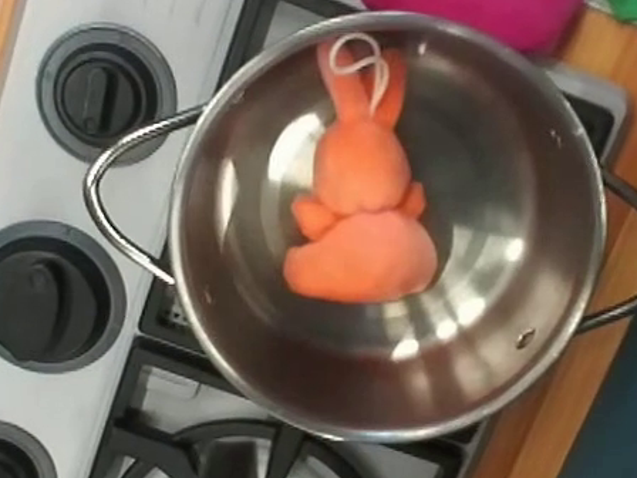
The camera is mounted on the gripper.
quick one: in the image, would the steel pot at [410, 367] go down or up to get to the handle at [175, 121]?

up

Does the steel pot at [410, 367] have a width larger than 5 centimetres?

Yes.

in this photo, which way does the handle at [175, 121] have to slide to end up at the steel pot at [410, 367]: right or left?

right

